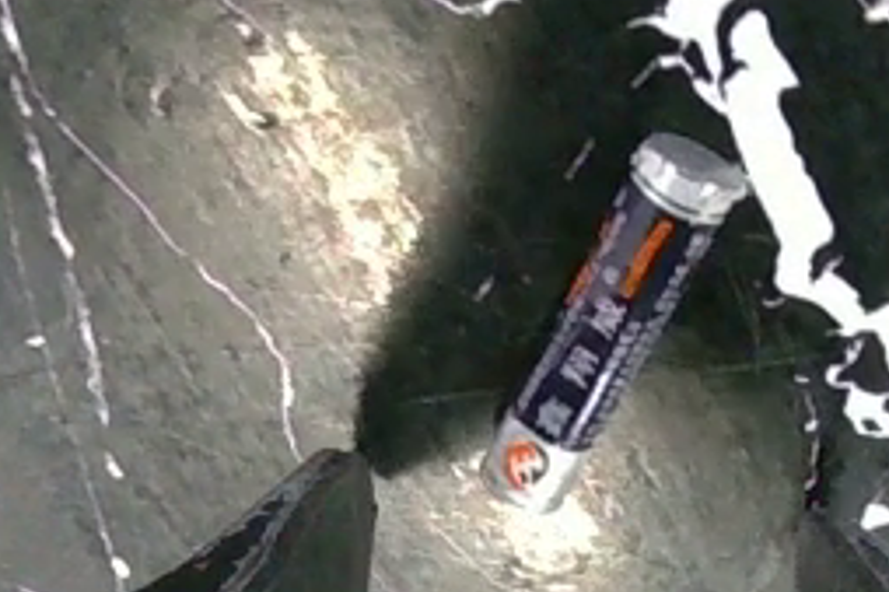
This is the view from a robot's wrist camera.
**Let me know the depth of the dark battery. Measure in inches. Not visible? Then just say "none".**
5.4 in.

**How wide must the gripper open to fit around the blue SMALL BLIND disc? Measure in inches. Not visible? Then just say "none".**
none

